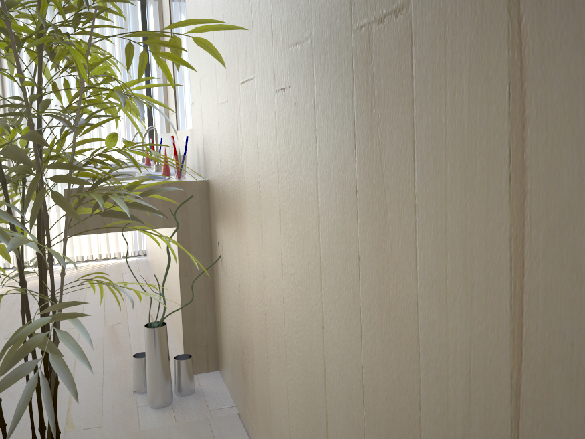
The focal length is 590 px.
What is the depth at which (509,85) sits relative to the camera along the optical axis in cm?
55

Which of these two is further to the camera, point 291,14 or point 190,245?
point 190,245

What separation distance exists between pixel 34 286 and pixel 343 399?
343 centimetres

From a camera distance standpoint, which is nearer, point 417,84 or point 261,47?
point 417,84

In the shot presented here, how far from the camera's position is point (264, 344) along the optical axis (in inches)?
63.4

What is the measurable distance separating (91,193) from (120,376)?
5.10 ft

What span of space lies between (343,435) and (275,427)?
1.74ft

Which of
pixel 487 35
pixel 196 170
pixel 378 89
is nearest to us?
pixel 487 35

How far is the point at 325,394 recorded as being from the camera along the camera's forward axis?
3.78 ft

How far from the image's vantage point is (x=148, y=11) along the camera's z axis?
4.47 m

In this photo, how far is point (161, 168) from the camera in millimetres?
2795

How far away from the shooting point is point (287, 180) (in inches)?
50.4

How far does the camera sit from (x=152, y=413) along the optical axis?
2076 millimetres

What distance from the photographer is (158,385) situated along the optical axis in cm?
210

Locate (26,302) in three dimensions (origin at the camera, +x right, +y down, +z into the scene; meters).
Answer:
(-0.52, 0.16, 1.16)

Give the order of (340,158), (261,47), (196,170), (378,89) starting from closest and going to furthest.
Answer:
(378,89) → (340,158) → (261,47) → (196,170)

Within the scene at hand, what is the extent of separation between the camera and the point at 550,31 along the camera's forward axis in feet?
1.62

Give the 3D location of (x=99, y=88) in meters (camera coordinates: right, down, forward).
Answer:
(-0.37, -0.25, 1.13)

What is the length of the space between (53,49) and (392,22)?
714 mm

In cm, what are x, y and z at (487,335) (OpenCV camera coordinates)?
(20, 12, 63)

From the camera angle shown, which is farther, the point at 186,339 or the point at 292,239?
the point at 186,339

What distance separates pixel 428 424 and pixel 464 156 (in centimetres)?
35

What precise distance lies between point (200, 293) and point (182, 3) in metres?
1.34
